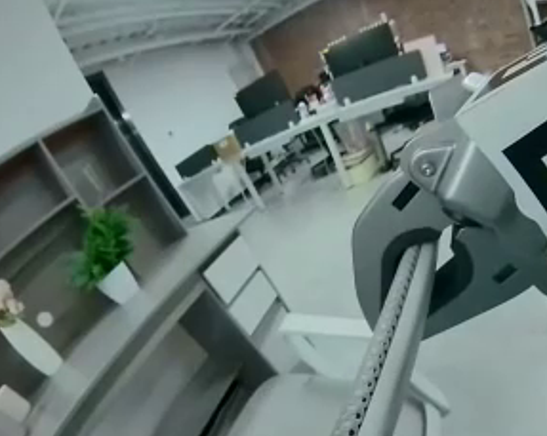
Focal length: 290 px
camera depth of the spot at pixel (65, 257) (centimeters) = 90.0
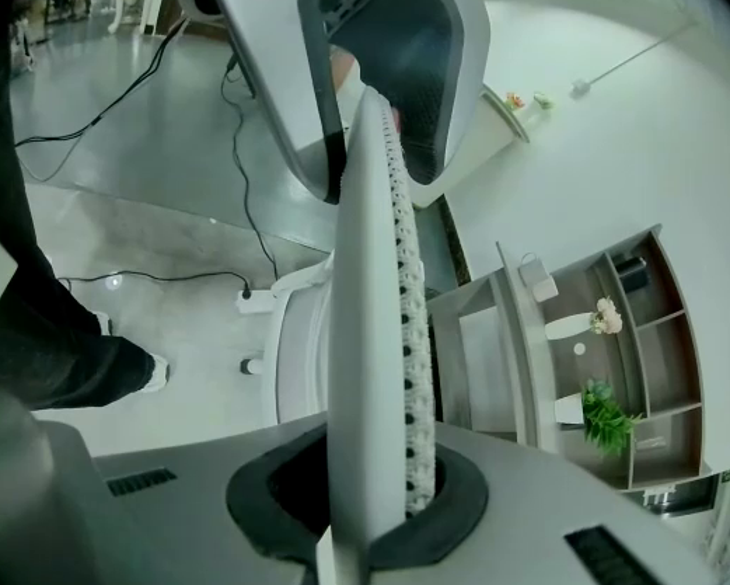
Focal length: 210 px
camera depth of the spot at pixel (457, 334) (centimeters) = 101.5
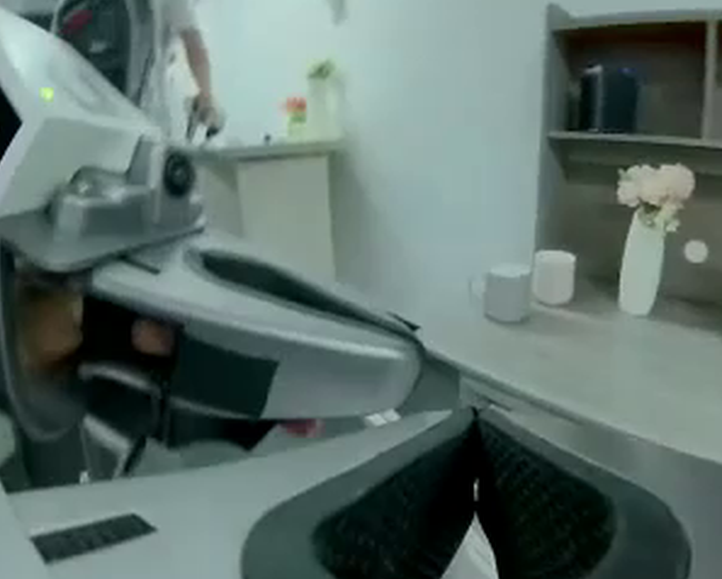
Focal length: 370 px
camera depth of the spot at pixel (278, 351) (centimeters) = 11.8
